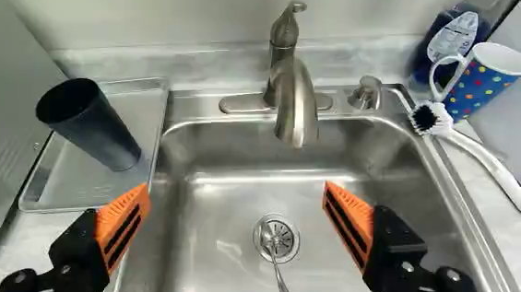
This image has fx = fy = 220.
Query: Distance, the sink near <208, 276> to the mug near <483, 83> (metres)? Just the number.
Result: 0.654
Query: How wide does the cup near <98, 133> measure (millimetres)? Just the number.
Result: 77
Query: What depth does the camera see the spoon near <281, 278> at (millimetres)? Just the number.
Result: 498
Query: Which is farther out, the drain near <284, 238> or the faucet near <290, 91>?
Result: drain
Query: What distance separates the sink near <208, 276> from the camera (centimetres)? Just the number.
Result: 50.1
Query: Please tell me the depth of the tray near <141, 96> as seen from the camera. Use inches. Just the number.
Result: 21.7
